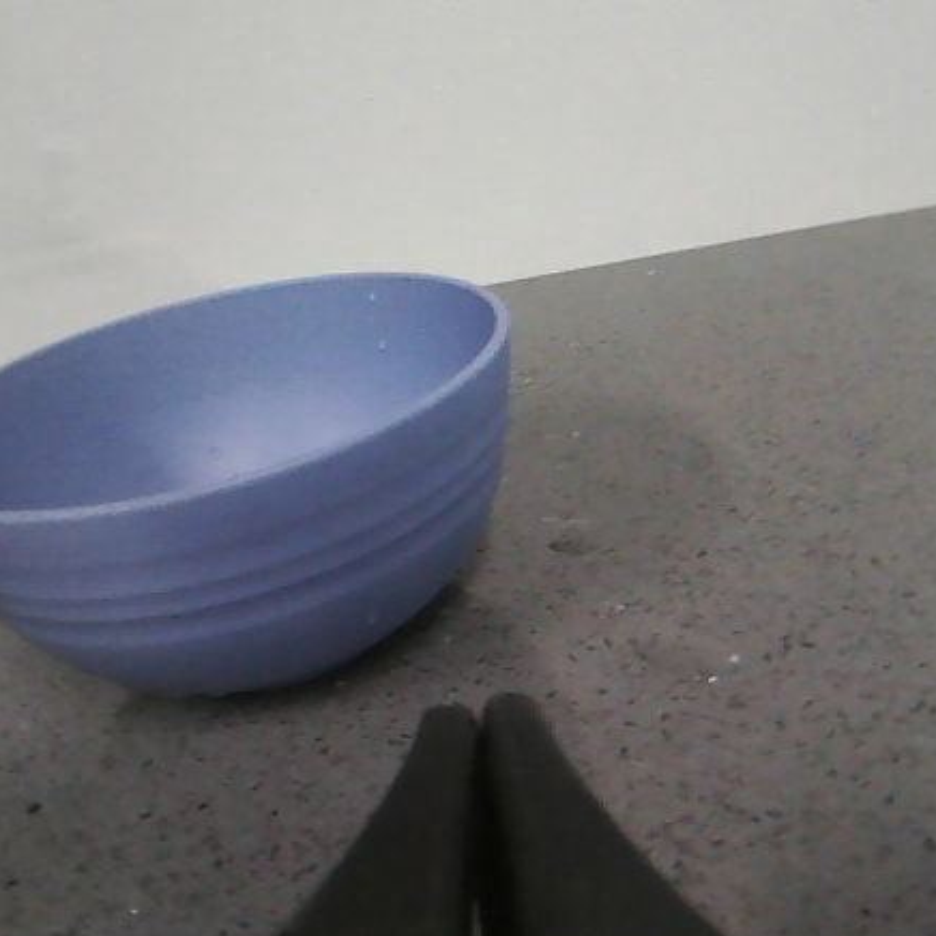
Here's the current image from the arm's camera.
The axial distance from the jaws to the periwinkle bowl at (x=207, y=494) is 81 millimeters.
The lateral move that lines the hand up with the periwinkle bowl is 50 millimeters to the left.
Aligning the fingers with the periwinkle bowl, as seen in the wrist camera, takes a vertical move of 3 millimeters up.
